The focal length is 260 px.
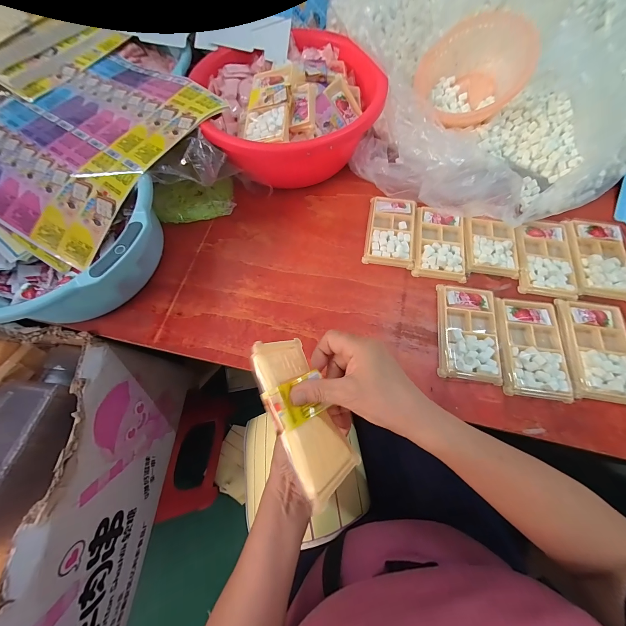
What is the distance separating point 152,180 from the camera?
367 millimetres

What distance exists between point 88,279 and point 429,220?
1.597 ft

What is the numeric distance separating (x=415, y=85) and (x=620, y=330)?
50.6cm

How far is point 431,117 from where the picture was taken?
16.75 inches

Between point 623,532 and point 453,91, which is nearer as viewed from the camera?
point 623,532

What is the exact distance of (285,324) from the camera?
0.392 m

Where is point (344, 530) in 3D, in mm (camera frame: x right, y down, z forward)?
(40, 280, 340)

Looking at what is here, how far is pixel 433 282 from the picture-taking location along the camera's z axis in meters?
0.410

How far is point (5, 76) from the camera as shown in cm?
42.2

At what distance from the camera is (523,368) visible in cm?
34.2

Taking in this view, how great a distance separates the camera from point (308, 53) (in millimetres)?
485

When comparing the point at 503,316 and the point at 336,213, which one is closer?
the point at 503,316

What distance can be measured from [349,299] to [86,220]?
385 mm

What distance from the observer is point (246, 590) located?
0.243 m

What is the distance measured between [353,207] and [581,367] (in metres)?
0.395

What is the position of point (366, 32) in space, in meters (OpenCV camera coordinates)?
(0.096, -0.503, 0.474)

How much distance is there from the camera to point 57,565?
0.334m

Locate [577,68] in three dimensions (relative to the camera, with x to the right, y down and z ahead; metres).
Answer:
(0.394, -0.364, 0.394)

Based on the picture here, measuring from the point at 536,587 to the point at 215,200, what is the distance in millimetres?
604

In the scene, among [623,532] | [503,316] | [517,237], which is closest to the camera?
[623,532]

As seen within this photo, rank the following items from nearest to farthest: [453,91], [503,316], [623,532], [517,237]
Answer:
[623,532], [503,316], [517,237], [453,91]

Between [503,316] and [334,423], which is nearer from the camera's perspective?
[334,423]

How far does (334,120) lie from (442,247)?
0.871 ft
